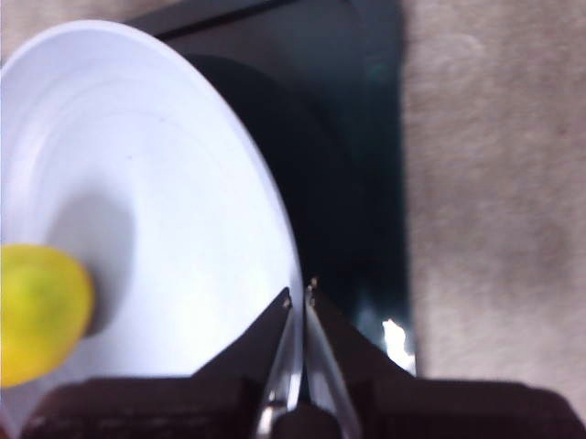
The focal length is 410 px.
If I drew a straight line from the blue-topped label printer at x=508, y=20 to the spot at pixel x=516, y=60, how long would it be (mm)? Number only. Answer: No blue-topped label printer in this image.
Distance, the spot at pixel x=31, y=136 to the plate at x=166, y=183 (mm)? Number only. Answer: 71
Give me the range from the camera to the lemon at x=37, y=312. Report lengths in mm. Number only. Answer: 156
